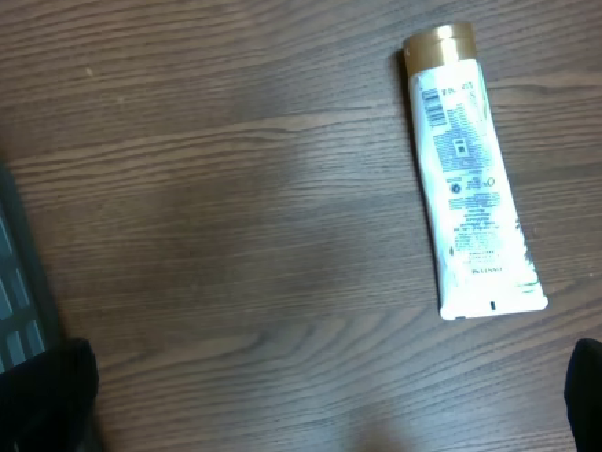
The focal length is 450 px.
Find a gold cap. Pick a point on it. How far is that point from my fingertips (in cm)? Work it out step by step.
Where the fingertips would meet: at (319, 364), depth ≈ 9.5 cm
Gold cap: at (441, 46), depth ≈ 29.3 cm
Forward = object depth − fingertip depth = 29.3 − 9.5 = 19.8 cm
Right of the fingertips ≈ 7.9 cm
Down from the fingertips ≈ -13.9 cm
Total distance = √(forward² + right² + down²) = √(19.8² + 7.9² + (-13.9)²) = 25.4 cm
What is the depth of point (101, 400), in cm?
35.2
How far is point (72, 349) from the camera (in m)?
0.086
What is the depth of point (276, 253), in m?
0.346
